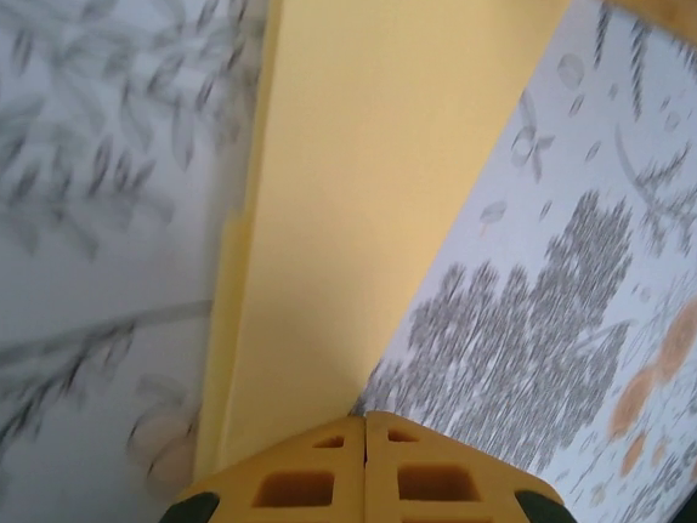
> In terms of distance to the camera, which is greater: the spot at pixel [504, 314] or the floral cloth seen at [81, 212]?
the spot at pixel [504, 314]
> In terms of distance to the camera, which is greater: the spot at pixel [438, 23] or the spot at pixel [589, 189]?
the spot at pixel [589, 189]
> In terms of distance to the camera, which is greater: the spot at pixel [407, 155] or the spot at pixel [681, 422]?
the spot at pixel [681, 422]
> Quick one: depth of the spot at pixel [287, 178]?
about 6.8 cm
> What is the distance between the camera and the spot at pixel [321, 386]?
about 8.5 cm
